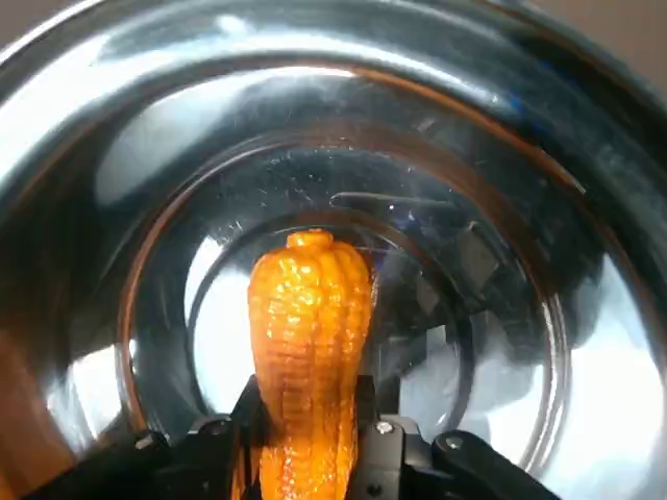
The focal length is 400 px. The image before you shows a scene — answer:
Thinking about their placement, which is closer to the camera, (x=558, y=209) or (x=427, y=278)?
(x=558, y=209)

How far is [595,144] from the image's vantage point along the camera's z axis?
0.399 feet

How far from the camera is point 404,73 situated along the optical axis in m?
0.115

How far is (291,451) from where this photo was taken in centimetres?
12.9

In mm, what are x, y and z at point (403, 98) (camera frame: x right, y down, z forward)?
(25, -56, 146)

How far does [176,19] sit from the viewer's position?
10.2 cm

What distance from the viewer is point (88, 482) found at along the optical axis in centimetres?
8.8

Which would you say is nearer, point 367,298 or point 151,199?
point 367,298

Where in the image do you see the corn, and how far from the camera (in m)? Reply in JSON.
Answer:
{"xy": [310, 332], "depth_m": 0.117}

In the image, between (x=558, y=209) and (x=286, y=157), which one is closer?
(x=558, y=209)

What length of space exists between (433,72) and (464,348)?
118 mm

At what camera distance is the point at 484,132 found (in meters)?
0.153

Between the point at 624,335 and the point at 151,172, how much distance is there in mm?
192

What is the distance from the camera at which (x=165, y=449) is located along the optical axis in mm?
103

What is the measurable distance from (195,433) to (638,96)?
155mm

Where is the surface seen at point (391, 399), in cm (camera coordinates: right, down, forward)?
(2.5, 6.6, 18.0)

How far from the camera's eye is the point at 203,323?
0.641 ft
